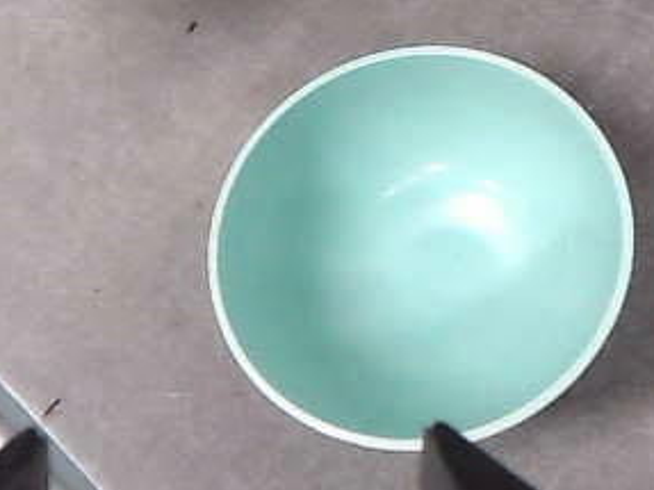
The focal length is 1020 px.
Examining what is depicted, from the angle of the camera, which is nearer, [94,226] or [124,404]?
[124,404]

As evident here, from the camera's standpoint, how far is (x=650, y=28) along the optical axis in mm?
352

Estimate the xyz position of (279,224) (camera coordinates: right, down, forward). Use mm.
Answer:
(-15, -7, 330)

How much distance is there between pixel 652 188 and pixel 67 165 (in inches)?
8.53

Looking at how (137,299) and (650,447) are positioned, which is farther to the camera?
(137,299)

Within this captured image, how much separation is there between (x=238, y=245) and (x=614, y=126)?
13.1 cm

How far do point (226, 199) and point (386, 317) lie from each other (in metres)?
0.070

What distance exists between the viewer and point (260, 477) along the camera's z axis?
34.1cm

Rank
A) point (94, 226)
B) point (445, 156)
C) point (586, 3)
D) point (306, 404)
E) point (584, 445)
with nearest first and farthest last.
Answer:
point (306, 404), point (584, 445), point (445, 156), point (586, 3), point (94, 226)

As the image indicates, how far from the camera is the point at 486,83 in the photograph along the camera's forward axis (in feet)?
1.021

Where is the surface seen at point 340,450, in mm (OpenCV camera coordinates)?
(4, 67, 338)

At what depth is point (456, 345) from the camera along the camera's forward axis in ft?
1.079

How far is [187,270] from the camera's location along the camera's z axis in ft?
1.223

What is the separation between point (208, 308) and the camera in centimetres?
36.6

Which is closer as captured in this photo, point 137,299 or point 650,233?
point 650,233

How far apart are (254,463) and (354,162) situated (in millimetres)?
105

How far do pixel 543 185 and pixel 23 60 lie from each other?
8.99 inches

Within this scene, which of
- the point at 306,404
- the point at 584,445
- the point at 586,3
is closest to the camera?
the point at 306,404

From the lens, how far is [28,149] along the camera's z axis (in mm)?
410

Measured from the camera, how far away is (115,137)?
0.400 meters

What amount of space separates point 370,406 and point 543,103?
3.98 inches

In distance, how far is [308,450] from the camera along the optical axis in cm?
34.0

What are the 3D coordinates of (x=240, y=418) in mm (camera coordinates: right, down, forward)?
(-30, 59, 350)
